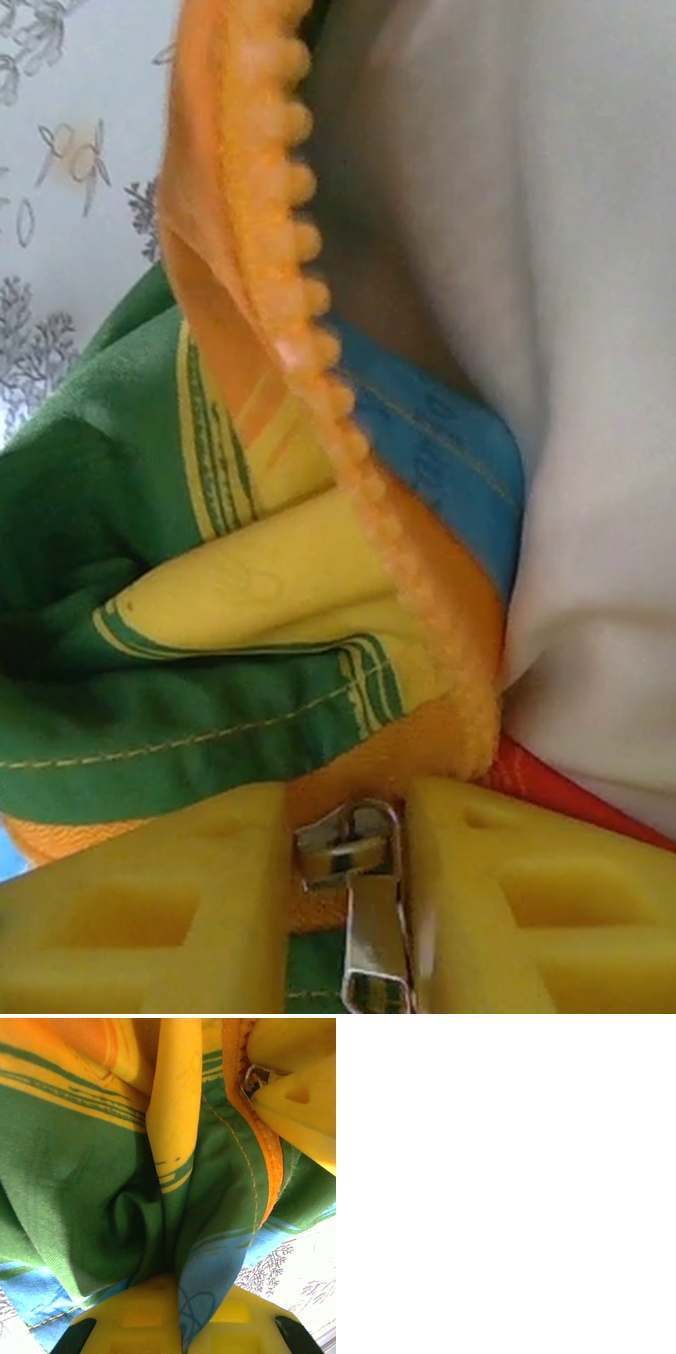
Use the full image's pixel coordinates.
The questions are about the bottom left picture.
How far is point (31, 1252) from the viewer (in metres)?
0.071

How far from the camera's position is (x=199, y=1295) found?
6.0 centimetres

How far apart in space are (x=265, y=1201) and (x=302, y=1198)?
3.0 centimetres

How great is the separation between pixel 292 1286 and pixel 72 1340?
0.126 meters

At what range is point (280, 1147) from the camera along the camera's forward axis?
7.1cm

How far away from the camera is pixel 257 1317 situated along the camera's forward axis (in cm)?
6.2

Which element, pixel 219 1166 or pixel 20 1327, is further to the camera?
pixel 20 1327

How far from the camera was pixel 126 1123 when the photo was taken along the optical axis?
0.213 ft

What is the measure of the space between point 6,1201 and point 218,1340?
0.057m

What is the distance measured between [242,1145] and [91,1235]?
0.043m

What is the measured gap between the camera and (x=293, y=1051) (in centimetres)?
6.5

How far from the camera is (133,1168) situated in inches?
2.70

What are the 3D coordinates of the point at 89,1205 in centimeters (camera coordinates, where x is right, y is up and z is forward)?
(-1.9, -0.5, 6.7)

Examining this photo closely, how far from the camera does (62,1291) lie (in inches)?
3.22

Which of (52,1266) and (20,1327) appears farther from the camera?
(20,1327)

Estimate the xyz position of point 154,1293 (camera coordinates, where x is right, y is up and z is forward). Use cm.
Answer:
(-0.4, -2.9, 7.5)
